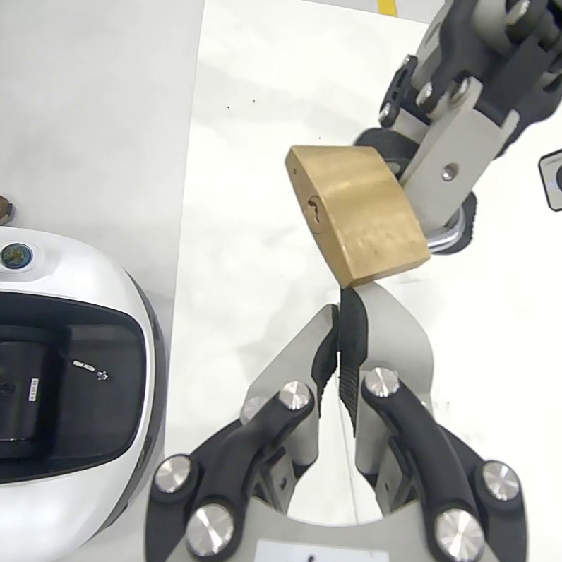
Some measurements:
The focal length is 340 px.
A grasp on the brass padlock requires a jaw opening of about 3.3cm.
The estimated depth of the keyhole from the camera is 11.1cm.
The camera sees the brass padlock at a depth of 10.7cm.
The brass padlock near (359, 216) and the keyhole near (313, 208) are 1.6cm apart.
